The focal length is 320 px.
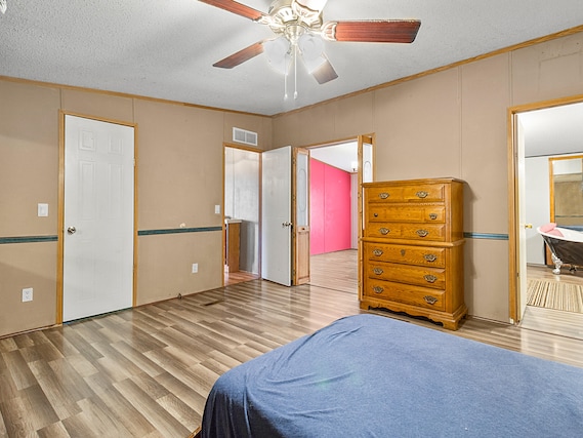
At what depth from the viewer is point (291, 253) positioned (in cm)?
485

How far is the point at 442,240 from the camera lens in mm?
3041

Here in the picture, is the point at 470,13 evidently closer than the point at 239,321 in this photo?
Yes

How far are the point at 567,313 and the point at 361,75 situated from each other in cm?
345

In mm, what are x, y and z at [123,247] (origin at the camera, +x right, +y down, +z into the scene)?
(-1991, 342, 3867)

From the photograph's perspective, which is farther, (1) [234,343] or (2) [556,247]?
(2) [556,247]

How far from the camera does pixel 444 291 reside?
9.85 ft

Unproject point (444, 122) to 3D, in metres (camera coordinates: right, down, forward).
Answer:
(1.67, -1.05, 3.42)

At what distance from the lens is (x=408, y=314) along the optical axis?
10.8 feet

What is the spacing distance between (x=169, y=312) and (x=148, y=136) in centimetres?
216

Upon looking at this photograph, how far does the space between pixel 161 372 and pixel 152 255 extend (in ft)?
6.78

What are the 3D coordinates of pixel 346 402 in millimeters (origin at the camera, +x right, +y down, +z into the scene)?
(167, 551, 950)

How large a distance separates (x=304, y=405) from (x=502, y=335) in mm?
2677

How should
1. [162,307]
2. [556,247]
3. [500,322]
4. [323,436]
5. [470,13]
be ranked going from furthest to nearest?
[556,247] → [162,307] → [500,322] → [470,13] → [323,436]

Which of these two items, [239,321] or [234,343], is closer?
[234,343]

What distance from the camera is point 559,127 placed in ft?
15.4

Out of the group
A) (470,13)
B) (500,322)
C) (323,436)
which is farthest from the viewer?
(500,322)

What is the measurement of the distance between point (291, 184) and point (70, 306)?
3.06m

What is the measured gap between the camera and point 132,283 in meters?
3.94

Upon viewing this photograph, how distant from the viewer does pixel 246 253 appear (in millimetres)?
5863

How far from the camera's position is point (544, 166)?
629cm

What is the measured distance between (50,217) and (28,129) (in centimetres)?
89

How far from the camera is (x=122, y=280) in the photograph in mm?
3853
